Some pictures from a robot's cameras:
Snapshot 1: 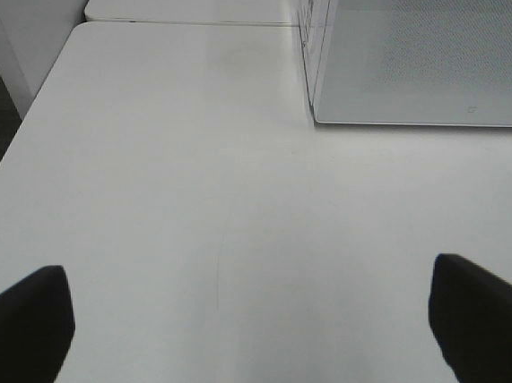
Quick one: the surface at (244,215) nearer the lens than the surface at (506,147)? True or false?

true

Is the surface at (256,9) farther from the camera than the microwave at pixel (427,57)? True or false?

true

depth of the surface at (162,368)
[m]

0.354 meters

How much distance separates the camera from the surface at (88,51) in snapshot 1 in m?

0.640 meters

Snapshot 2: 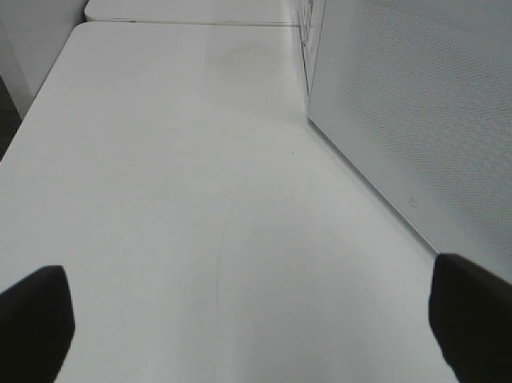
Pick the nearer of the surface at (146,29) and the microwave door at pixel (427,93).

the microwave door at pixel (427,93)

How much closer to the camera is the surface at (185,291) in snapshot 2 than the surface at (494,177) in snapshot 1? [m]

0.098 meters

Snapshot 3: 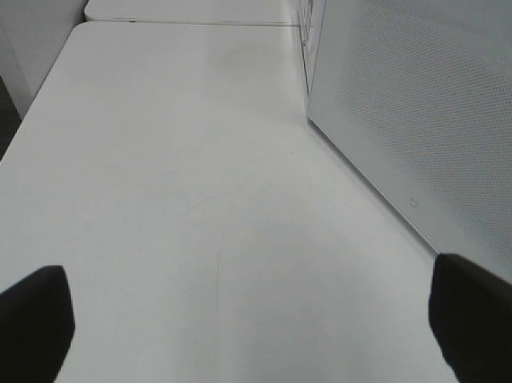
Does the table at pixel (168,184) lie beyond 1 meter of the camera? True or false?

false

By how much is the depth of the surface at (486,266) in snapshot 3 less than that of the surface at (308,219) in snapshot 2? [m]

0.081 meters

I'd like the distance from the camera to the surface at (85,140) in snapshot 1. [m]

0.521 meters

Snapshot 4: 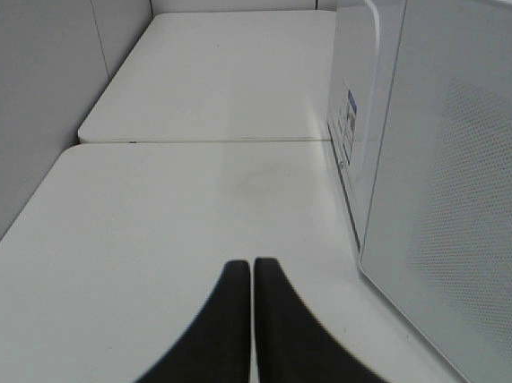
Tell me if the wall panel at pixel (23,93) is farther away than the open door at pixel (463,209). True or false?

true

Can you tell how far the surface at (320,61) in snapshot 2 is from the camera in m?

0.484 meters

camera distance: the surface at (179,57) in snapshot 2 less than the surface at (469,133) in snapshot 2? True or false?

false

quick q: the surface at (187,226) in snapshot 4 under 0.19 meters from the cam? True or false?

false

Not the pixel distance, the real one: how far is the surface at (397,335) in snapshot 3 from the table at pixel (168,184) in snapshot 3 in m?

0.267 meters

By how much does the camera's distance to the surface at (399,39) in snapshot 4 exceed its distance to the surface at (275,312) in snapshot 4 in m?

0.185 meters

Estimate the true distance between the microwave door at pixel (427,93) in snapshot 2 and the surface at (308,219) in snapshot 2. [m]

0.167 meters

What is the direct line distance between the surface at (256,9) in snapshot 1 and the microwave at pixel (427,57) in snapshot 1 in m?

0.365 meters

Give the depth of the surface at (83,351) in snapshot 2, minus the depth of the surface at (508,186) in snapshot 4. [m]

0.124 meters

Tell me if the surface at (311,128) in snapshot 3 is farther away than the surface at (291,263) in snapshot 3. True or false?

true

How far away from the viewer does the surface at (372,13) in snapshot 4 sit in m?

0.341 meters

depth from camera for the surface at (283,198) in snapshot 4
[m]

0.492 meters

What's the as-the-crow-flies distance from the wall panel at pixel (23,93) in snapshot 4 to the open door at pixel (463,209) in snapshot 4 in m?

0.461 meters

